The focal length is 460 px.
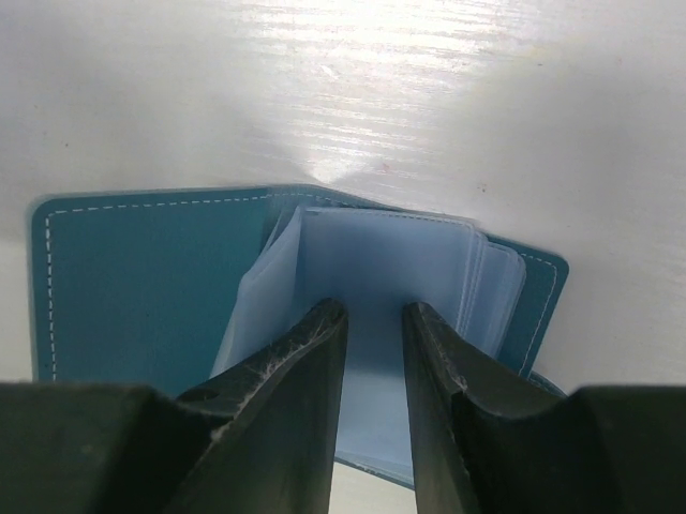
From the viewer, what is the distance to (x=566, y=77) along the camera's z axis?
0.396ft

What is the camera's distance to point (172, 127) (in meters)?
0.160

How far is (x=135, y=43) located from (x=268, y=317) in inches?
3.89

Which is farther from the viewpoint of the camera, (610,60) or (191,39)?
(191,39)

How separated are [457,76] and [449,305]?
0.071m

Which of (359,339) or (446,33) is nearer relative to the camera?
(446,33)

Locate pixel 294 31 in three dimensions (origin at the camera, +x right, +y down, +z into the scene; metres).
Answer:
(-0.014, -0.067, 0.138)

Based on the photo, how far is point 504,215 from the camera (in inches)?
5.41

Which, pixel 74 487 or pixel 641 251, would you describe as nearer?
pixel 74 487

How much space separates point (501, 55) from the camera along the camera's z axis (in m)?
0.124

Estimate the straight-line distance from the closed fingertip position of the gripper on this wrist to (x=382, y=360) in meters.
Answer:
0.023

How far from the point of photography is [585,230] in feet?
0.432

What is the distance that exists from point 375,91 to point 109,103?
93 millimetres

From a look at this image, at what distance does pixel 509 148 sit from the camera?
0.131 meters

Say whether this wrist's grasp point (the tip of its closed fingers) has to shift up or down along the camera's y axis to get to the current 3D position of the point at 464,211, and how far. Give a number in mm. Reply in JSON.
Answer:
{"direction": "up", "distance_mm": 32}

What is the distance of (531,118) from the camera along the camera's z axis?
12.7 cm

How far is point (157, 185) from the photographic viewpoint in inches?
6.65

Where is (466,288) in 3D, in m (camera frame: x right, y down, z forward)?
(0.040, 0.010, 0.147)

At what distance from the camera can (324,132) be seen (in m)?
0.146

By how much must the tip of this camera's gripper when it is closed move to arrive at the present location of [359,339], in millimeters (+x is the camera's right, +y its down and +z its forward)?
(-4, 11, 12)

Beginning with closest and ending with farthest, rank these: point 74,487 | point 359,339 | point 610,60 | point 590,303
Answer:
point 74,487
point 610,60
point 590,303
point 359,339

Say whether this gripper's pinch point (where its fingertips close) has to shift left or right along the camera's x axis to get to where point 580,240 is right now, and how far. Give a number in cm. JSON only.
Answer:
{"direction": "right", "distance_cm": 6.1}

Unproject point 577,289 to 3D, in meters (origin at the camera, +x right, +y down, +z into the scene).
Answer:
(0.073, 0.010, 0.138)

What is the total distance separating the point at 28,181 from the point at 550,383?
205 mm

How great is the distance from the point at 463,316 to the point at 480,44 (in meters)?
0.082

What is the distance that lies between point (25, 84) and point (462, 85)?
0.499ft

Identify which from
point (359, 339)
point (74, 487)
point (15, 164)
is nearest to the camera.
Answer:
point (74, 487)
